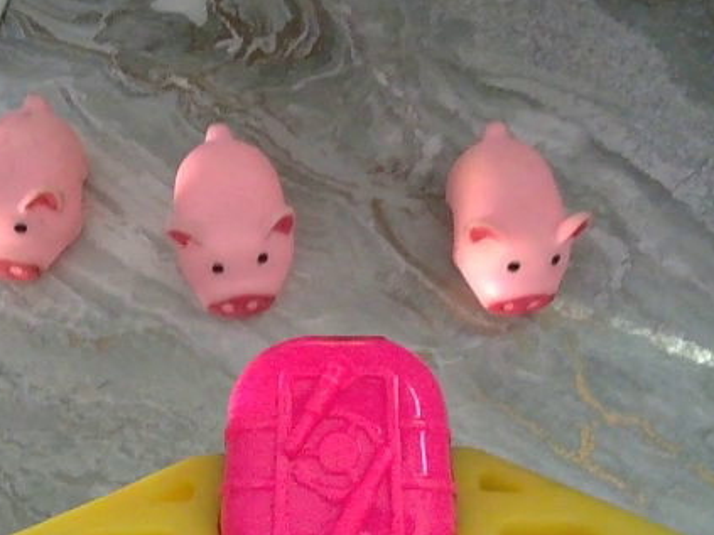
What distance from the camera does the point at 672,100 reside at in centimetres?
22.0

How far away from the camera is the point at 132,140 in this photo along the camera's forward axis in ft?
0.664

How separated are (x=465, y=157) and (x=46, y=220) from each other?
0.371ft

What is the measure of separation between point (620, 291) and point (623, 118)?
0.062 meters

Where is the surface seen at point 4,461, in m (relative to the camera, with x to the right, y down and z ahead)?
(-0.087, 0.048, 0.160)

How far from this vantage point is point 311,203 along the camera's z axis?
196mm

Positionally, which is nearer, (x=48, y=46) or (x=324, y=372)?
(x=324, y=372)

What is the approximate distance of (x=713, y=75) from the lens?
0.740 ft

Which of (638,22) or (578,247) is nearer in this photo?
(578,247)

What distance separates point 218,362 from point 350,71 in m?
0.107

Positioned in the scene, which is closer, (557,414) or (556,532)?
(556,532)

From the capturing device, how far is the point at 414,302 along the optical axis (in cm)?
18.4

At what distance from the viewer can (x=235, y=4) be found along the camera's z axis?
0.230m

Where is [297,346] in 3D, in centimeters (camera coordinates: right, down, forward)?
(-0.7, 0.9, 7.7)

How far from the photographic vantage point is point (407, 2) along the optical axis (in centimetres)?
23.4

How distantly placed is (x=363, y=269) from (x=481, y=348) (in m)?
0.039

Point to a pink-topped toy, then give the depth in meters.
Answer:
(340,473), 0.069 meters

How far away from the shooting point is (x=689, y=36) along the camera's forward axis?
0.233m
